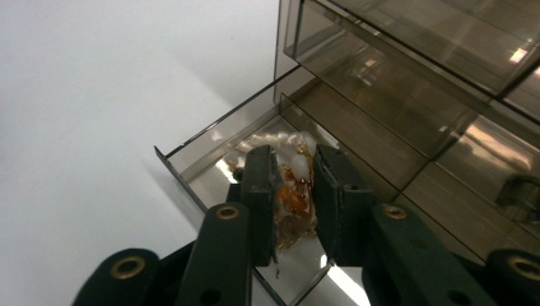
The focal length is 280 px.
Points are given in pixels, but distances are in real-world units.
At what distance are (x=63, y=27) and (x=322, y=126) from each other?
19.5cm

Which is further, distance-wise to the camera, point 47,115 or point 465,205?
point 47,115

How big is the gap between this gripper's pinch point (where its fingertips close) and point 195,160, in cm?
4.8

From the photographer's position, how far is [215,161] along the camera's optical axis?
140mm

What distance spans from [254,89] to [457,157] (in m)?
0.12

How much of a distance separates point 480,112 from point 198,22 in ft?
0.61

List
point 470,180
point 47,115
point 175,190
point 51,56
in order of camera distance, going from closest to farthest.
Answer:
1. point 470,180
2. point 175,190
3. point 47,115
4. point 51,56

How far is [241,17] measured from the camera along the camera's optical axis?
208mm

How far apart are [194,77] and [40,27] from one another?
0.401 feet

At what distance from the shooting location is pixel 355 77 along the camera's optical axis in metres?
0.11

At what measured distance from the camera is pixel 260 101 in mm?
135

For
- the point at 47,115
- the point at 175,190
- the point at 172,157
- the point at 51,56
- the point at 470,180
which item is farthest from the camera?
the point at 51,56

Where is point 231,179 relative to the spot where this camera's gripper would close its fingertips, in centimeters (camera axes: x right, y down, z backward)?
(-2.8, 0.6, -2.4)

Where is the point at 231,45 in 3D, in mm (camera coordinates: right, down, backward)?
(-27, -74, -191)

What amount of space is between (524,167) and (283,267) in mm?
89

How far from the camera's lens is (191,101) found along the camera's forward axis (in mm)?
165

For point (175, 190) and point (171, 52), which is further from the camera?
point (171, 52)

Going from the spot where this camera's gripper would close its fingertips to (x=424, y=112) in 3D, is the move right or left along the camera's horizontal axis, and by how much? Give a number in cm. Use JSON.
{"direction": "right", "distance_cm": 4.4}

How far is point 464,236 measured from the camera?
12.0 centimetres

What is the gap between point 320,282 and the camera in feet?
0.38

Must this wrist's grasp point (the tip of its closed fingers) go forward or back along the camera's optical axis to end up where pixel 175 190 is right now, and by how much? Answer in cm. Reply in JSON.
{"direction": "forward", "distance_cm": 2.3}

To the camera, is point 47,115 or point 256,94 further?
point 47,115

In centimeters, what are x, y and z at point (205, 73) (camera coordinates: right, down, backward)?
(-4.1, -5.1, -17.7)

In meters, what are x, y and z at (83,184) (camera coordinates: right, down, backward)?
(-0.092, 0.016, -0.136)

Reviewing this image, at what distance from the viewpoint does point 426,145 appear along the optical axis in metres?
0.10

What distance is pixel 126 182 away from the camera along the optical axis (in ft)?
0.45

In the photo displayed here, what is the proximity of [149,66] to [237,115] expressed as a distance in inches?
3.46
